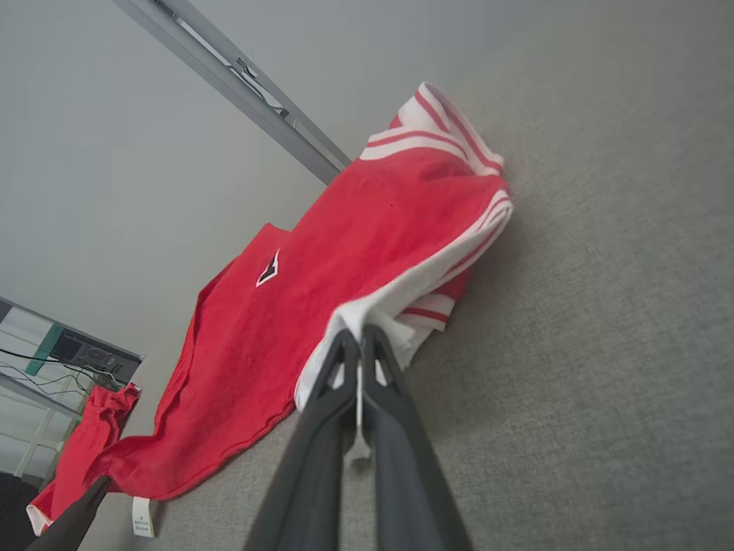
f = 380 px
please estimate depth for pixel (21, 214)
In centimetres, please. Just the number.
80.4
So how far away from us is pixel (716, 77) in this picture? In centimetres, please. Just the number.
16.5
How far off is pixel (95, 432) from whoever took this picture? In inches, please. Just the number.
18.6
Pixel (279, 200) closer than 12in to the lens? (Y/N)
N
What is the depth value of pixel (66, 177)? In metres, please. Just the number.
0.737
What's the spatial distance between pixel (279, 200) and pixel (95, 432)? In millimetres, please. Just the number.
501
